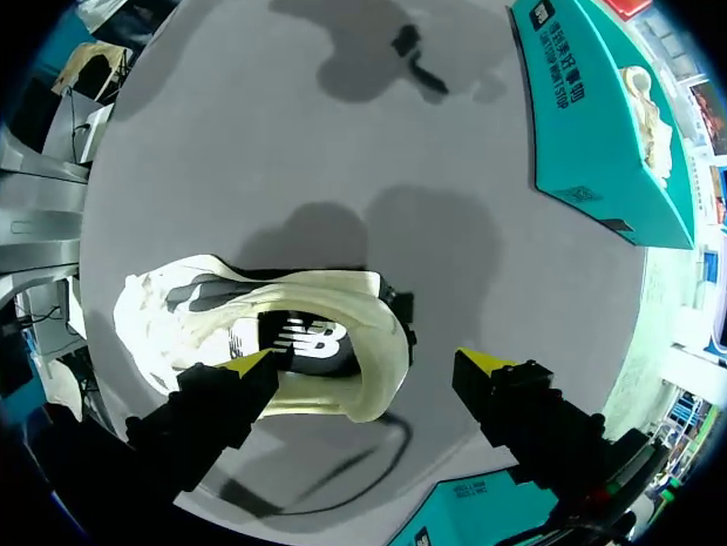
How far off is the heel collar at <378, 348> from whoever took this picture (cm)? 12.4 centimetres or so.
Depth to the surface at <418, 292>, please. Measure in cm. It's roughly 21.7 centimetres from the lens.
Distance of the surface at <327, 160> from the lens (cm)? Close to 20.2 centimetres.
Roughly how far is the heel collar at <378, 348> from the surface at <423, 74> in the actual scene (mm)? approx 261 millimetres
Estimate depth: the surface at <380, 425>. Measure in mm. 232 millimetres, roughly.
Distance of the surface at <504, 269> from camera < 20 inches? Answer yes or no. yes
